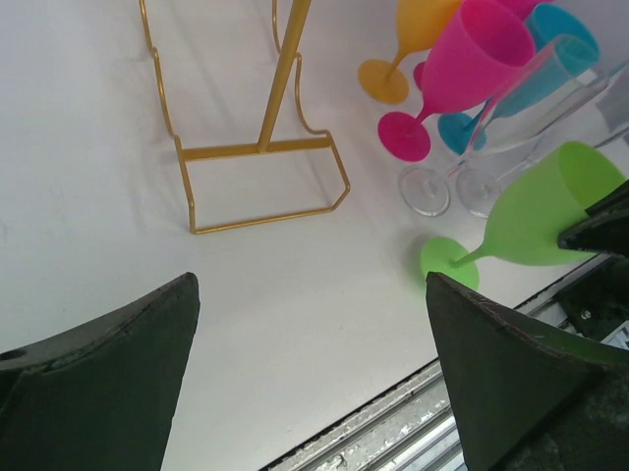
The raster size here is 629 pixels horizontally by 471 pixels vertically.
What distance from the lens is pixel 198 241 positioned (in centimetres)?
35.5

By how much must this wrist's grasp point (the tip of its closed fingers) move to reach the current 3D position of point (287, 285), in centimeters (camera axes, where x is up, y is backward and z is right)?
(-2.8, -21.8, -2.6)

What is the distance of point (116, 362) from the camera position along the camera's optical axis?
87mm

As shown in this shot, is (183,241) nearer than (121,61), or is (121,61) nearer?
(183,241)

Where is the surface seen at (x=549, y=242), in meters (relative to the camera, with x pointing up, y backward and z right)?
(-0.005, -0.277, 0.170)

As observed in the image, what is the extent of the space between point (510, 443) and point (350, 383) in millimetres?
280

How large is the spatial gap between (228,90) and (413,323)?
12.74 inches

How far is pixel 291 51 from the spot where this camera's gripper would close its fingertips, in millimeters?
175

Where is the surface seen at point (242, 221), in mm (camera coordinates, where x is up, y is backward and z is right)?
(15, -376, -74)

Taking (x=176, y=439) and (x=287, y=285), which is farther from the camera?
(x=287, y=285)

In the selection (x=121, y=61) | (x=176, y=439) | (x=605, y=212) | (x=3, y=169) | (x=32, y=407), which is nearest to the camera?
(x=32, y=407)

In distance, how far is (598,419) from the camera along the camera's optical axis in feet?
0.20

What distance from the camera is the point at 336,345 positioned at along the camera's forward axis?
0.36 metres

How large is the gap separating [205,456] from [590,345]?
0.30 metres

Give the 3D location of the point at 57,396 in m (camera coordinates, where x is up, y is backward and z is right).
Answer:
(-0.029, -0.068, -0.047)

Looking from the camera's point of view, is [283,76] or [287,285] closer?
[283,76]

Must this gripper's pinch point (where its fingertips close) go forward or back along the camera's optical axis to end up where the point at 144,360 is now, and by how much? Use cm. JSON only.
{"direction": "back", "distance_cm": 4.7}

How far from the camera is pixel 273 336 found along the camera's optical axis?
345 millimetres

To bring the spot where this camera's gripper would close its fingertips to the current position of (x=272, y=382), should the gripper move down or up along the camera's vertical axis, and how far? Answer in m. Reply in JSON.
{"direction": "down", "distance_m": 0.108}

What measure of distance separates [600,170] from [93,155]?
0.44 metres

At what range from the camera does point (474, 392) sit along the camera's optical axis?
0.10 m

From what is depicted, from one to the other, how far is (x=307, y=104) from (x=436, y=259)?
0.772ft

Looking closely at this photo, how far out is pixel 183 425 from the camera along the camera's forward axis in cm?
29.8

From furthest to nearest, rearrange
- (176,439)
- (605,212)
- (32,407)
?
1. (176,439)
2. (605,212)
3. (32,407)

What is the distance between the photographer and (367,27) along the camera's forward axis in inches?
21.35

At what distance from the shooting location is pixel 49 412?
0.07 m

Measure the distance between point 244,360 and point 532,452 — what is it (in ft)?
0.92
